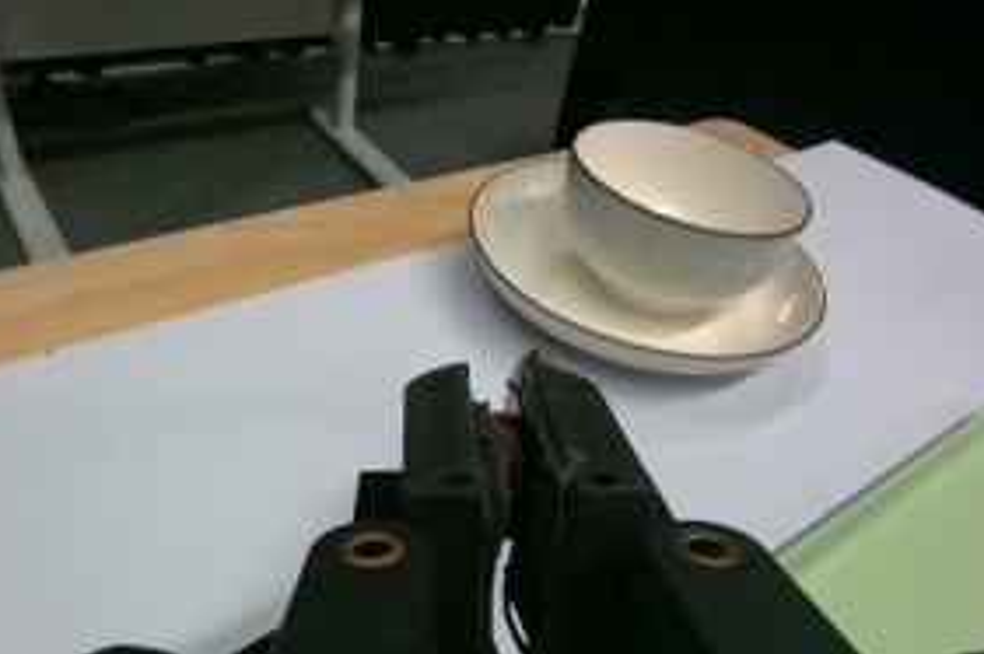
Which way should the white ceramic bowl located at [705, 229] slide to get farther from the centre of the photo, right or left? right
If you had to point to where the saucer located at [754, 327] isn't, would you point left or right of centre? left
